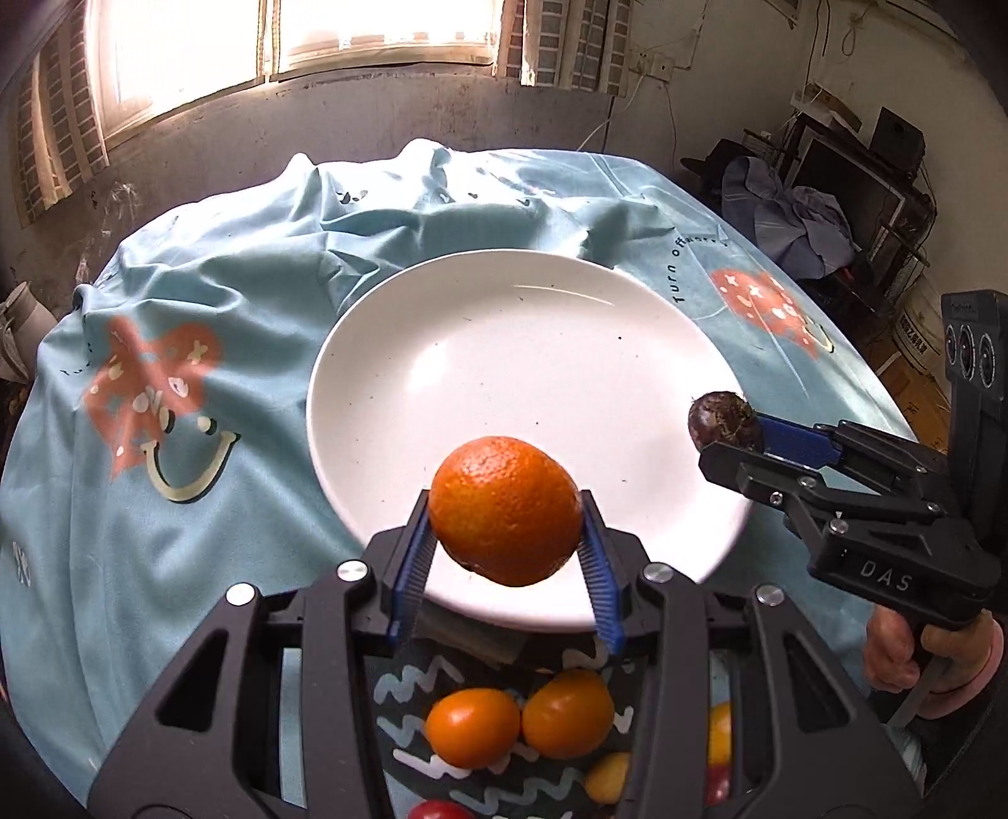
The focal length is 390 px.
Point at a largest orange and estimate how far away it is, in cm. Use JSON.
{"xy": [505, 507], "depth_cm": 9.2}
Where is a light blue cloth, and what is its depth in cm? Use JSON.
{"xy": [222, 300], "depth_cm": 21.9}
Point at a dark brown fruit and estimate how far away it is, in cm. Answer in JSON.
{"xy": [719, 416], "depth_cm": 14.7}
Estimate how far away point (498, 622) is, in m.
0.125
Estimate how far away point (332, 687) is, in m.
0.042
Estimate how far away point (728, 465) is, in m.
0.135
